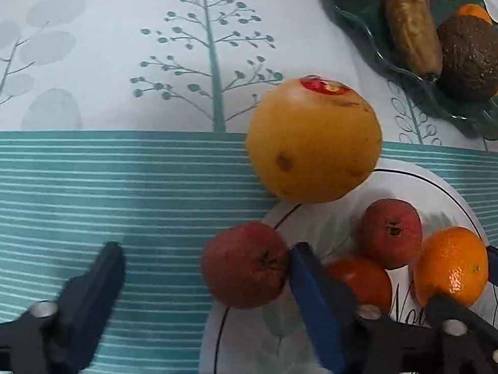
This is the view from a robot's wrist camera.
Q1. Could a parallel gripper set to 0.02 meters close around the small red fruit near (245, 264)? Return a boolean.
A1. false

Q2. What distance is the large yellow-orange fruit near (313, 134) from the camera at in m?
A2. 0.103

